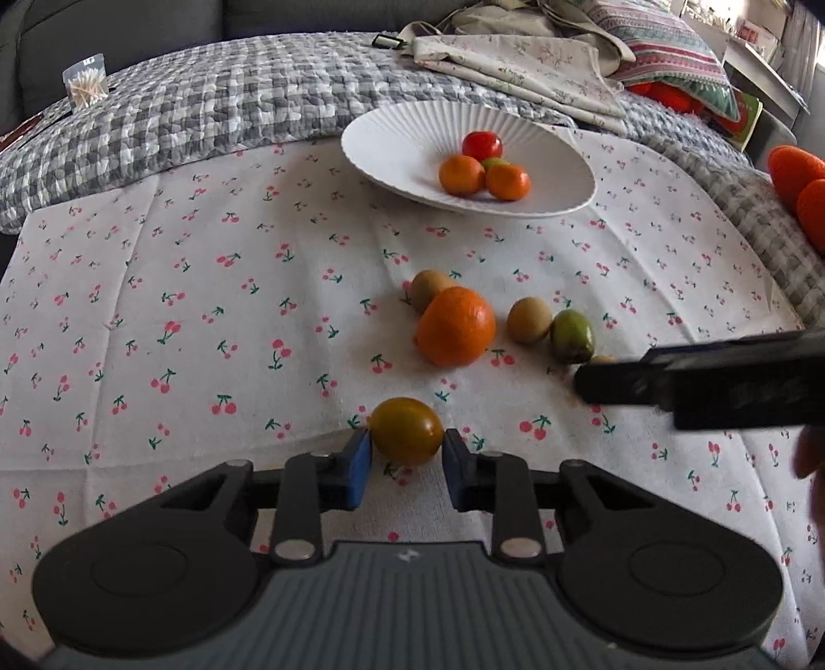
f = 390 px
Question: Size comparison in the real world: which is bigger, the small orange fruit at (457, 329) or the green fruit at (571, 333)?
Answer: the small orange fruit

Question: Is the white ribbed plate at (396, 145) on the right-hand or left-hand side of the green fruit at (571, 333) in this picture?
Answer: left

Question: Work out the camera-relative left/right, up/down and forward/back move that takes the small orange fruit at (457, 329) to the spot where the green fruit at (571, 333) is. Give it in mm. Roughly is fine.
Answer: 68 mm right, 1 mm down, 18 mm forward

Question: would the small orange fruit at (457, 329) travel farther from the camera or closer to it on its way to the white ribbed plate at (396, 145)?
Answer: farther

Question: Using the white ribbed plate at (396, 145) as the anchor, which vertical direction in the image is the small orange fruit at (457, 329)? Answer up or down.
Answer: down

